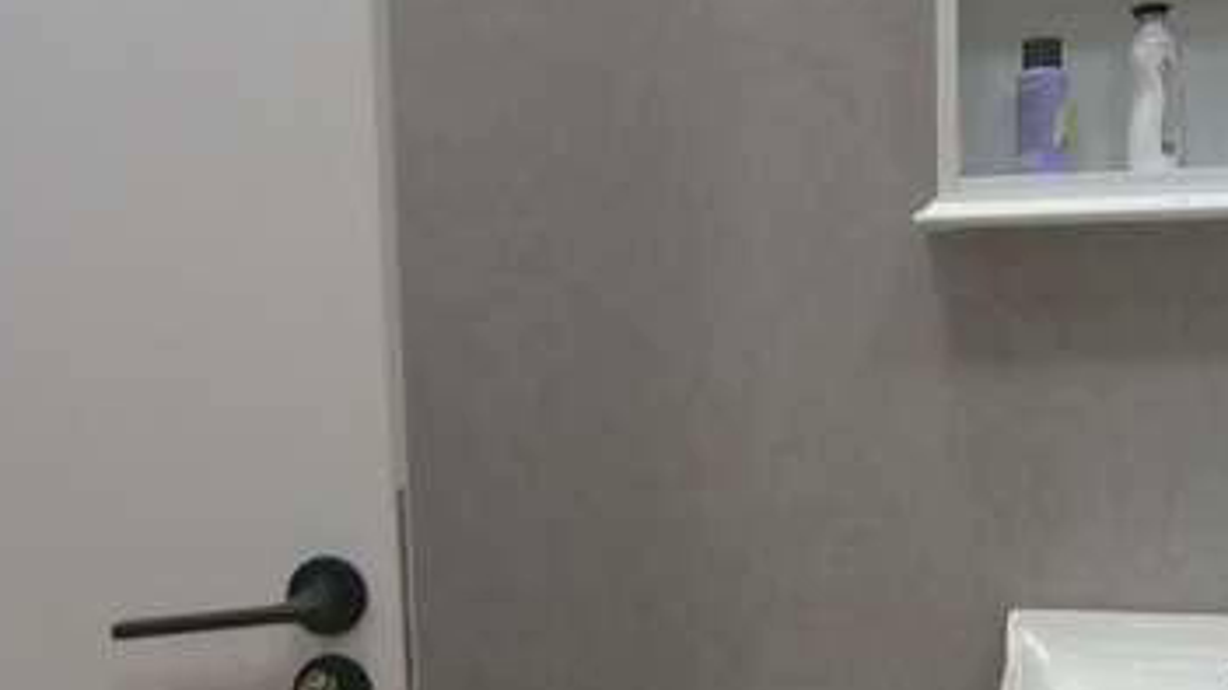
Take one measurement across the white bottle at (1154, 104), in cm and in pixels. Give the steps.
Real size ~ 12.1 cm
Endpoints: (1154, 5), (1154, 169)
Size in pixels = 169 - 5 = 164 px
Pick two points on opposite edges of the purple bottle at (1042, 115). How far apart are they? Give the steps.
Real size ~ 9.7 cm
Endpoints: (1042, 36), (1042, 169)
Size in pixels = 169 - 36 = 133 px
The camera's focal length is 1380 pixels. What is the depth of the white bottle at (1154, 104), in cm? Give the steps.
Depth = focal length * real size / size in pixels = 1380 * 12.1 / 164 = 101.8 cm
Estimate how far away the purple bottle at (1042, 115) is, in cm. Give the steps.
Depth = focal length * real size / size in pixels = 1380 * 9.7 / 133 = 100.6 cm
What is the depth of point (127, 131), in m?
0.71
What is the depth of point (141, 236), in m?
0.72
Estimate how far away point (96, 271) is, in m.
0.72
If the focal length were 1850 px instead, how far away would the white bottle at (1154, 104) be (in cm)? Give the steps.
Depth = focal length * real size / size in pixels = 1850 * 12.1 / 164 = 136.5 cm
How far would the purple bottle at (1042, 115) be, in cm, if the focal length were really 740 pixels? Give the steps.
Depth = focal length * real size / size in pixels = 740 * 9.7 / 133 = 54.0 cm
